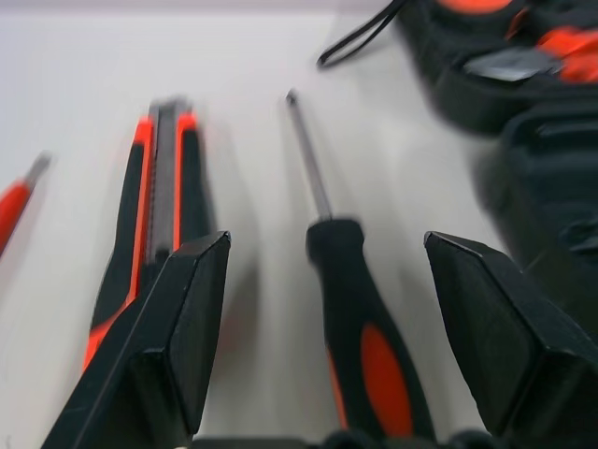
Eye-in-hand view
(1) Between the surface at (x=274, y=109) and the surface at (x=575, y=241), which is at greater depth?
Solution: The surface at (x=274, y=109)
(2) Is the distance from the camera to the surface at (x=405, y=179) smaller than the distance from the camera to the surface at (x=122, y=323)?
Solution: No
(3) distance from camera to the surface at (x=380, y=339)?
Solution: About 10.9 centimetres
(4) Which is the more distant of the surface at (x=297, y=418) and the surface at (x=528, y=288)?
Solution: The surface at (x=297, y=418)
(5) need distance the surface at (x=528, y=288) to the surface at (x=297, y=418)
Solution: About 7.6 centimetres
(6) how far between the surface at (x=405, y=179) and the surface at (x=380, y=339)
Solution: About 8.0 centimetres
